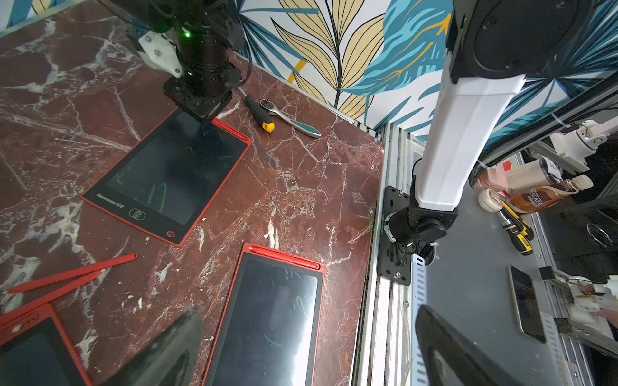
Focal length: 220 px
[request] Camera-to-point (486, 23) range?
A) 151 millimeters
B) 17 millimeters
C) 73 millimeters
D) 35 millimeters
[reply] A) 151 millimeters
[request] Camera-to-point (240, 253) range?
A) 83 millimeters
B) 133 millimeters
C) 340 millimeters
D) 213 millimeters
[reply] C) 340 millimeters
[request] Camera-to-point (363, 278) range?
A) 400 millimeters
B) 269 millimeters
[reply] A) 400 millimeters
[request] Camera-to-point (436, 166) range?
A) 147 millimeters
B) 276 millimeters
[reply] B) 276 millimeters
